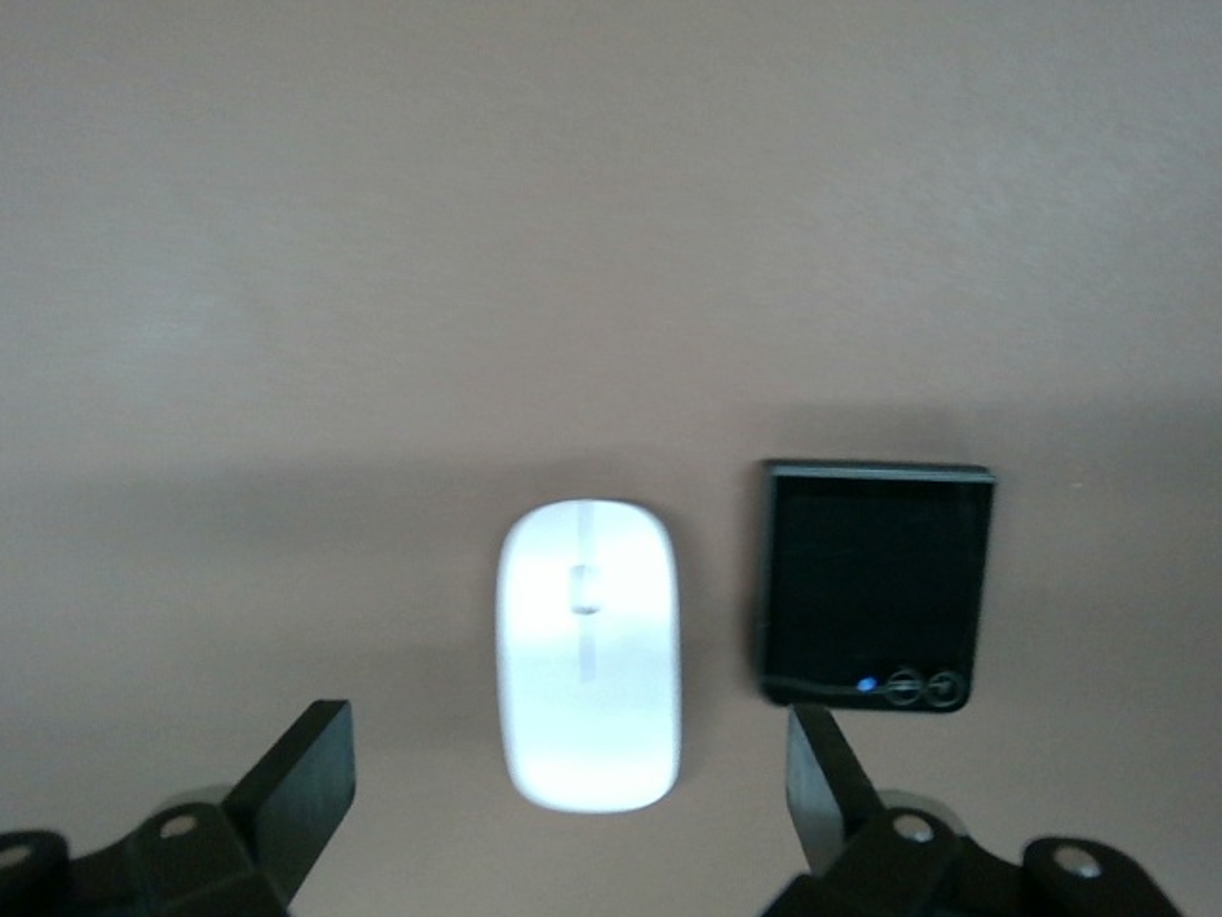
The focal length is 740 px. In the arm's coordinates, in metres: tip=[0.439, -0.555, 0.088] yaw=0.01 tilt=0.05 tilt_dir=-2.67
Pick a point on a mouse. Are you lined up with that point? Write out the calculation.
Mouse: at (587, 581)
Where the gripper would land: (595, 639)
Gap right in the picture ≈ -0.003 m
Gap up in the picture ≈ 0.018 m
Picture right, in the arm's axes = (cos(yaw), sin(yaw)) = (cos(0.01), sin(0.01)) = (1.000, 0.010)
Picture up, in the arm's axes = (-sin(yaw), cos(yaw)) = (-0.010, 1.000)
Move = gap right · picture right + gap up · picture up = -0.003 · (1.000, 0.010) + 0.018 · (-0.010, 1.000) = (-0.003, 0.018) m
Goal = tip + move = (0.439, -0.555) + (-0.003, 0.018) = (0.436, -0.537) m
Length of the move = √((-0.003)² + 0.018²) = 0.018 m
Lined up (within 0.02 m)? 0.018 < 0.02, so yes
